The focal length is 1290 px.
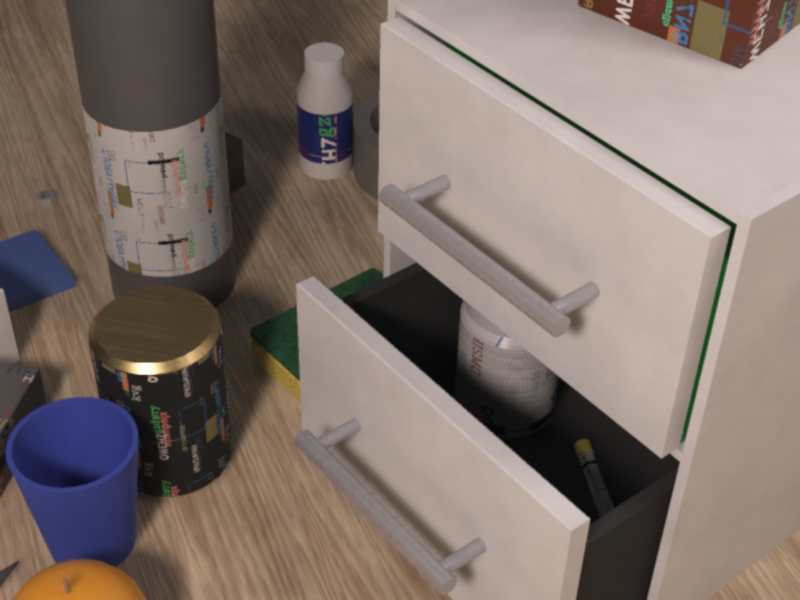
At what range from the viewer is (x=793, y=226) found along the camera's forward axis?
21.15 inches

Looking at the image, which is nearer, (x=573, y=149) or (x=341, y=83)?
(x=573, y=149)

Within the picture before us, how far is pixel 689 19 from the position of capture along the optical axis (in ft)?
1.980

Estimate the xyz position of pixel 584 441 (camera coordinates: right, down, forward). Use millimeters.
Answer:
(113, 86, 785)

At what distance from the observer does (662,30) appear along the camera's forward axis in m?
0.616

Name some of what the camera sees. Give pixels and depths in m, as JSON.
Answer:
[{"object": "nut", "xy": [45, 198], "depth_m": 0.983}, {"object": "cup", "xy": [75, 459], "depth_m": 0.735}]

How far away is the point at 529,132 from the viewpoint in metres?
0.582

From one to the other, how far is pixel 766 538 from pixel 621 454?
10.3 centimetres

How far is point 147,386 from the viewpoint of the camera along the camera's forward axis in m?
0.704

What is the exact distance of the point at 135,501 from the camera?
0.717 meters

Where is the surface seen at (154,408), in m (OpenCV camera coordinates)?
(-0.137, 0.060, 0.715)

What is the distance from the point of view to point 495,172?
615mm

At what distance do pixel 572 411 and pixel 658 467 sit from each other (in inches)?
2.63

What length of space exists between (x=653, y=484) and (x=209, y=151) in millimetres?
362

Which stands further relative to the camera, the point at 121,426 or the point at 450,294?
the point at 450,294

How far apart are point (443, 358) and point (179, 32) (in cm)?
25.9

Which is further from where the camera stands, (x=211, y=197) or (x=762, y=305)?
(x=211, y=197)

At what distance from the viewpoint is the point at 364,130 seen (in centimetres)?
98.9
